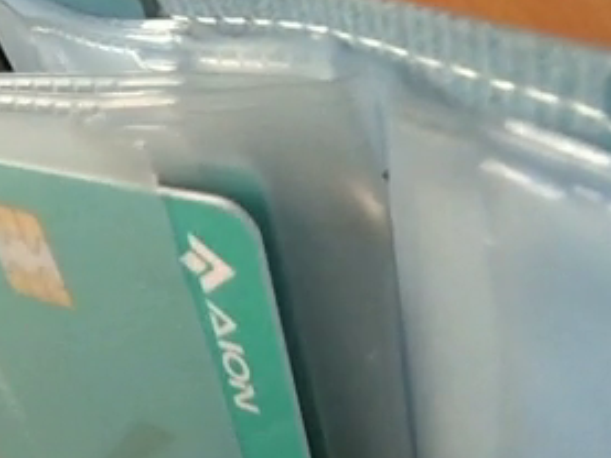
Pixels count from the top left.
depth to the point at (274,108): 67 mm.
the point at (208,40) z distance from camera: 71 mm.
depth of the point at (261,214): 70 mm.
